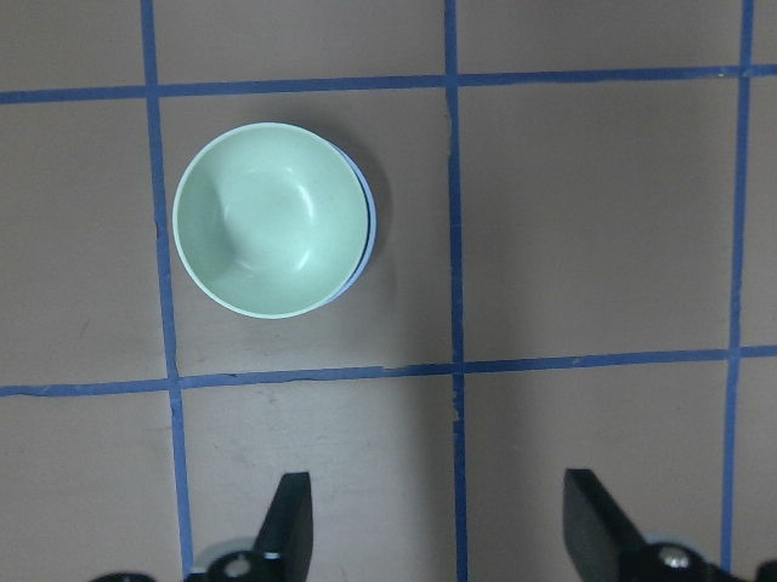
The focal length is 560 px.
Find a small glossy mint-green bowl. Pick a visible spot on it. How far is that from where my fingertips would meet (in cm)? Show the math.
Where the fingertips would meet: pixel (435, 494), depth ≈ 16.0 cm
Small glossy mint-green bowl: pixel (271, 212), depth ≈ 45.0 cm
Ahead = object depth - fingertip depth = 45.0 - 16.0 = 29.0 cm
Right of the fingertips ≈ -10.9 cm
Down from the fingertips ≈ -12.2 cm
Total distance = √(ahead² + right² + down²) = √(29.0² + (-10.9)² + (-12.2)²) = 33.3 cm
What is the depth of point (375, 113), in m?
0.46
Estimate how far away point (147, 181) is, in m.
0.46
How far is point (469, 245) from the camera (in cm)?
47.3
